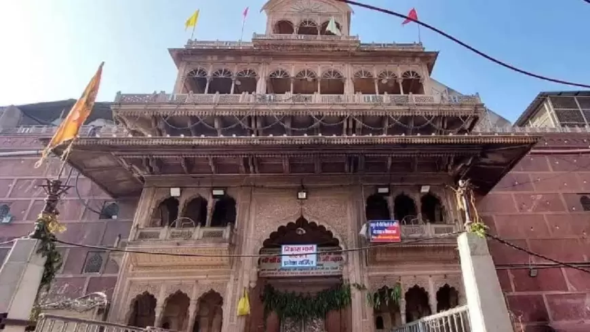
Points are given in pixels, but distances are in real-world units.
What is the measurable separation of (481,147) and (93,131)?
1589 cm

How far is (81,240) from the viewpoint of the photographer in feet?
44.2

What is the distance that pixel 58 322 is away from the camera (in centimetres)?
652

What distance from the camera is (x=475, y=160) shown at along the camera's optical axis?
11203 millimetres

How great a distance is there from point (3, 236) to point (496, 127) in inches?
854

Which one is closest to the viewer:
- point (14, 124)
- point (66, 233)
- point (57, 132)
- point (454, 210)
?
point (57, 132)

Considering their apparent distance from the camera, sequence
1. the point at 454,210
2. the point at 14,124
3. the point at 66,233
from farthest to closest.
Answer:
1. the point at 14,124
2. the point at 66,233
3. the point at 454,210

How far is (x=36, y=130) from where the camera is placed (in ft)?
56.3

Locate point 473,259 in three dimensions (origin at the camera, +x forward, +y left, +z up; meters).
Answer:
(5.85, -2.93, -1.54)

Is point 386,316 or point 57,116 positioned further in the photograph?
point 57,116

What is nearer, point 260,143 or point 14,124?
point 260,143

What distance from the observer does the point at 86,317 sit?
31.3 feet

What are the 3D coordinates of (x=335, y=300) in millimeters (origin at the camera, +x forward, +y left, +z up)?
(10117, -1150, -3827)

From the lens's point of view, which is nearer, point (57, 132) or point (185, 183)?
point (57, 132)

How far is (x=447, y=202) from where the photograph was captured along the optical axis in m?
11.2

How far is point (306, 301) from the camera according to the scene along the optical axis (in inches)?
433

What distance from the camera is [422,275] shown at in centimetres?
1006

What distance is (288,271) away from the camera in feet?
36.6

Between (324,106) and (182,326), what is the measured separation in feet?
28.2

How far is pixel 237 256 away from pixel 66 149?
565 centimetres

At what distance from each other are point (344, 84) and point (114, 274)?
37.4ft

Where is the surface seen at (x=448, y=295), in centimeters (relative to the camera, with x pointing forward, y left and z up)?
(1073, -464, -392)

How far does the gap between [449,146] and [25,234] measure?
15.6 metres
